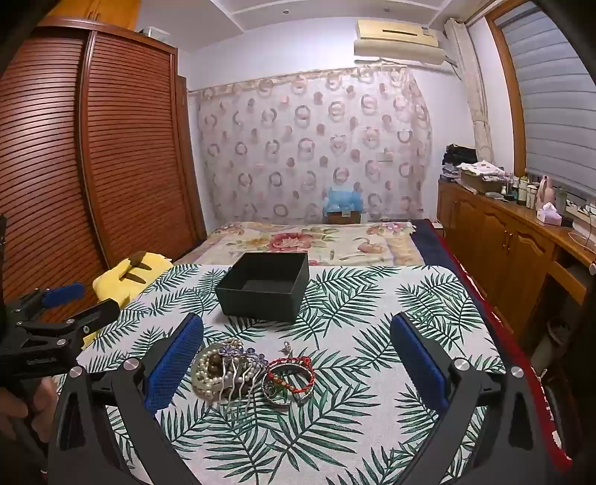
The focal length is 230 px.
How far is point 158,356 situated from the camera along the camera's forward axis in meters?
0.07

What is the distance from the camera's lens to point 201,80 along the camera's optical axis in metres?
1.82

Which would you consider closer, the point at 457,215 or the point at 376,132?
the point at 457,215

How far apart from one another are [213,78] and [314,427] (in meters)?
2.74

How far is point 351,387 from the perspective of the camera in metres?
0.23

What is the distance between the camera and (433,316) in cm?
30.2

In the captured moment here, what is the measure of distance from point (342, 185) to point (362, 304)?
76.34 inches

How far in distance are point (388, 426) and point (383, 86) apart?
2362 mm

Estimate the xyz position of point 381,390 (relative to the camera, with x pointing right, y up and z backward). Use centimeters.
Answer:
(9.6, -15.7, -21.4)

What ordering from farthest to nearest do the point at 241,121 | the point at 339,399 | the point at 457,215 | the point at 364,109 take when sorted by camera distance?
the point at 241,121, the point at 364,109, the point at 457,215, the point at 339,399

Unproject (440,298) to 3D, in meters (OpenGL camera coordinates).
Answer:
(0.247, -0.080, -0.334)

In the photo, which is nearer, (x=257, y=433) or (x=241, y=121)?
(x=257, y=433)

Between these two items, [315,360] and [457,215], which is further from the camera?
[457,215]

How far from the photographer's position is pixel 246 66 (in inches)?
68.03

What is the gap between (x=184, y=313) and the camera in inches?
14.87

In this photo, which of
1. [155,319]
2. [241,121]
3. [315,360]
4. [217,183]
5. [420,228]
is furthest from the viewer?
[217,183]

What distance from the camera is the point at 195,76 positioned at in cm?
180.2

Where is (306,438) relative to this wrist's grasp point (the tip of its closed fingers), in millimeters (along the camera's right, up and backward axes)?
(8, -150, -45)

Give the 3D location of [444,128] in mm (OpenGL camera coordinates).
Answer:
(1436, 1206, -1656)

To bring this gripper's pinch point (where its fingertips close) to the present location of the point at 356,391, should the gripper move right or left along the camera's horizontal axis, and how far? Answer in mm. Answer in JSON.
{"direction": "right", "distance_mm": 66}

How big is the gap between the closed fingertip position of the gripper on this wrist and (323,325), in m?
0.22

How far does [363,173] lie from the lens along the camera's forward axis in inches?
80.13

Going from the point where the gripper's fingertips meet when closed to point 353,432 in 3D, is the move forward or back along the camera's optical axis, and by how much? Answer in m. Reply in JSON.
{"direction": "forward", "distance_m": 0.043}

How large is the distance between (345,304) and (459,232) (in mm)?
1784

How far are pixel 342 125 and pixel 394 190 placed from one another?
78.8cm

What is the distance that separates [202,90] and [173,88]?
1.08 metres

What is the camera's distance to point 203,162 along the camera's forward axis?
2.19 metres
